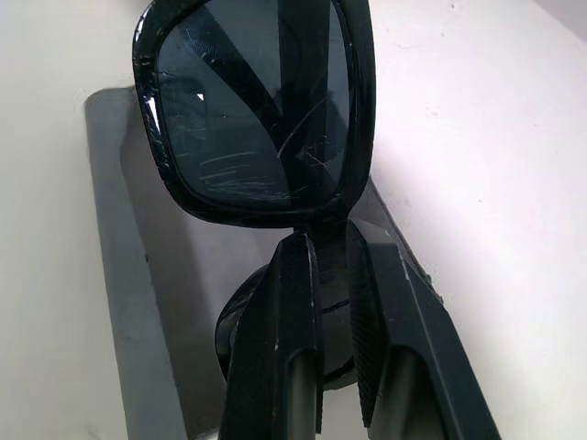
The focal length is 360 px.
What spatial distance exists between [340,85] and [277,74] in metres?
0.02

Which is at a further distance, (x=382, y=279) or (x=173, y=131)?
(x=173, y=131)

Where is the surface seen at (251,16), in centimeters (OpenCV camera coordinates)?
(-0.9, -5.1, 9.0)

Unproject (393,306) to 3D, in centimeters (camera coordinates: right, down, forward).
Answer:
(1.9, 1.5, 6.4)

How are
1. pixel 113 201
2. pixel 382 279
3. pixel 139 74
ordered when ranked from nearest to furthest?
pixel 382 279
pixel 139 74
pixel 113 201

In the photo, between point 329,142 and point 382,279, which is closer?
point 382,279

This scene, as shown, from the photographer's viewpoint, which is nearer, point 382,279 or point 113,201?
point 382,279

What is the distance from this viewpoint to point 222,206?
9.6 cm

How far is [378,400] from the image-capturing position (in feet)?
0.21

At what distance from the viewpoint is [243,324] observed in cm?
6.5

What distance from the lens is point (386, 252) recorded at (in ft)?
0.24

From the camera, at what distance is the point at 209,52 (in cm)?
9.1

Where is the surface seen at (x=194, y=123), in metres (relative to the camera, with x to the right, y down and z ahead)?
(-0.024, -0.025, 0.094)

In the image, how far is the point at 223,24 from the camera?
3.54 inches

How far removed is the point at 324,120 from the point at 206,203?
3.8 cm

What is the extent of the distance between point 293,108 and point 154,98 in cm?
3.6

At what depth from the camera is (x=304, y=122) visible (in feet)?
0.31

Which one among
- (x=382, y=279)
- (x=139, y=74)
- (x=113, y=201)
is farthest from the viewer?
(x=113, y=201)

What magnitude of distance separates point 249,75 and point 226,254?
0.260 ft

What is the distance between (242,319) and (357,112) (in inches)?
2.34

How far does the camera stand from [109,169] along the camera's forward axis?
158mm

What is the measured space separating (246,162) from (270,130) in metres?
0.01

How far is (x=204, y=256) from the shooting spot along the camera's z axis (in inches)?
5.81
